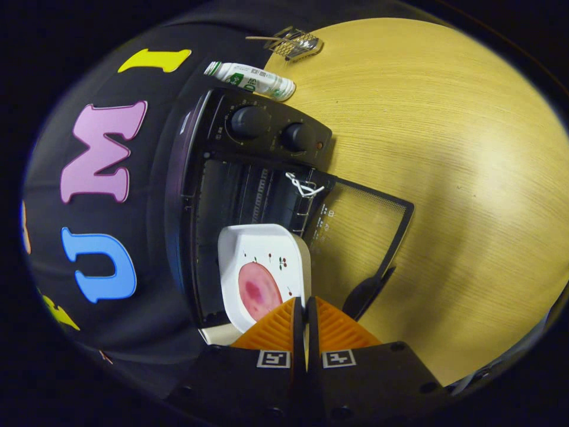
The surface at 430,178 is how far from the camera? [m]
0.159 m.
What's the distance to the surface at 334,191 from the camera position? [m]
0.246 m.
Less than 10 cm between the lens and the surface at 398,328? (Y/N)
N.
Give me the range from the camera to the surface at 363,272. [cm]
21.8 cm.
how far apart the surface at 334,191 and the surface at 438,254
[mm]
156 mm.
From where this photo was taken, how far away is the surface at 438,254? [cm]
15.2 cm.
